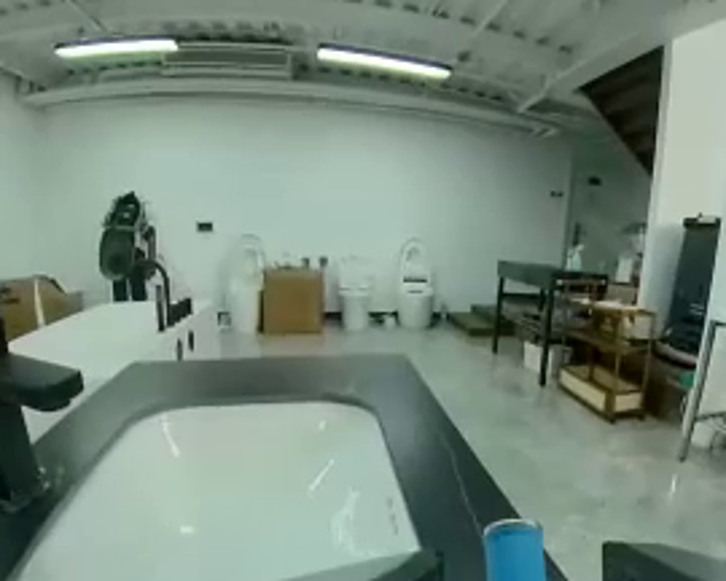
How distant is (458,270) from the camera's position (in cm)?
515.7

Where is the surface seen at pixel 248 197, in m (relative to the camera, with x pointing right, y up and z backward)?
(-1.313, 1.051, -4.886)

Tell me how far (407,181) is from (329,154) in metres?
0.96

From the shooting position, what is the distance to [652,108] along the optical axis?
3.09 meters

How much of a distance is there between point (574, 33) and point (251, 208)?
3750mm

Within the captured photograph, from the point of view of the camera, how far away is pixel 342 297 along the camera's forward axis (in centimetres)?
463.7

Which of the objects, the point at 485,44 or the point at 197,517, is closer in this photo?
the point at 197,517

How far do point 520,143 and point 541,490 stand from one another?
4.70 metres

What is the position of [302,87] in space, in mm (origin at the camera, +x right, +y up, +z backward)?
(-729, 2168, -4461)

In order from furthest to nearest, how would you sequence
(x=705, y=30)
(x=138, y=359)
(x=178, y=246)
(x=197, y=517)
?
(x=178, y=246) → (x=705, y=30) → (x=138, y=359) → (x=197, y=517)

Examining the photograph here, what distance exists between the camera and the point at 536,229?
5.16m

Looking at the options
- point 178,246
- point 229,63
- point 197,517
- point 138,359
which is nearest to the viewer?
point 197,517

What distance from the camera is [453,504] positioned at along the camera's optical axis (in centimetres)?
29.9

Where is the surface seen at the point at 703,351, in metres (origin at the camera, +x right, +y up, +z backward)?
(1.597, -0.250, -1.473)

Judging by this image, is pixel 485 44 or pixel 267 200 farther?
pixel 267 200

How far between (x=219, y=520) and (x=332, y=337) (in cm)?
394.4

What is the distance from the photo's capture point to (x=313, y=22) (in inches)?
130.29

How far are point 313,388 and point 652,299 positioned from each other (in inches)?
110.48

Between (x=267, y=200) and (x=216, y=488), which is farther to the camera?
(x=267, y=200)

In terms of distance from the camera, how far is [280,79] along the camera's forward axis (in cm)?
446.4

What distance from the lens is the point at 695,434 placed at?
1615 mm

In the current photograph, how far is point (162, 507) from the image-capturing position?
0.35m

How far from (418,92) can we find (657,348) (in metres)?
3.86
